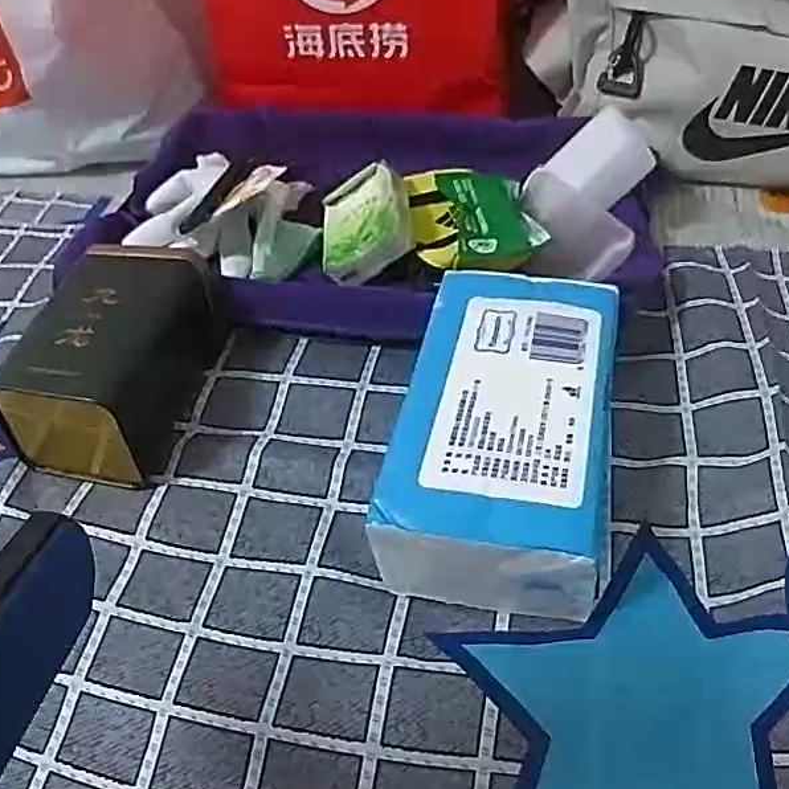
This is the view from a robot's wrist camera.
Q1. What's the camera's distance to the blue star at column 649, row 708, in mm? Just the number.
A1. 281

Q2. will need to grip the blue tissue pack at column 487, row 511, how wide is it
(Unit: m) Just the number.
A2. 0.088

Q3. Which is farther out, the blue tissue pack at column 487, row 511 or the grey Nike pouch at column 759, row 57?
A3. grey Nike pouch

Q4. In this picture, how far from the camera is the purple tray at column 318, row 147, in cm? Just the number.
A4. 61.0

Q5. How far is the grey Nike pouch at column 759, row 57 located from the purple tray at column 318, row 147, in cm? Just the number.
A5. 33.1

